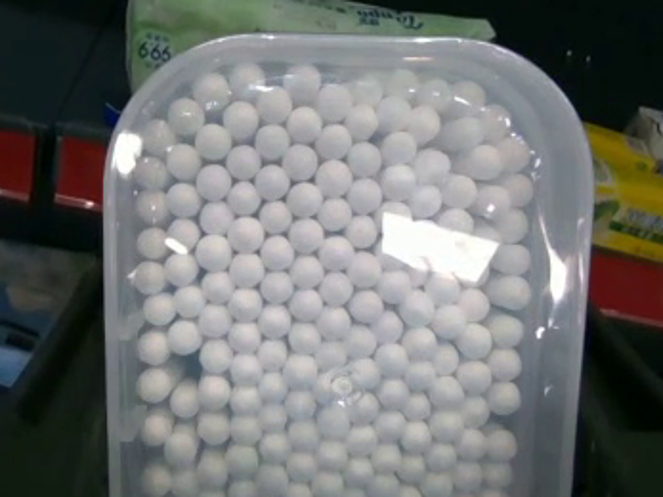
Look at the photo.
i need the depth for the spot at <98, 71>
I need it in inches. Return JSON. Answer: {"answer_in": 15.0}
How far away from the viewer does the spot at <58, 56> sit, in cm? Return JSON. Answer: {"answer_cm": 38.2}
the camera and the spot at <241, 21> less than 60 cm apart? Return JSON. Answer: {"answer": true}
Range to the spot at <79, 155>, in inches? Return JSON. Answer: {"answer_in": 13.0}
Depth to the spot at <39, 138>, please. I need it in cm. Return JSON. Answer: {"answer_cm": 32.7}
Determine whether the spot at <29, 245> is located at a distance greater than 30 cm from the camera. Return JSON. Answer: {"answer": true}
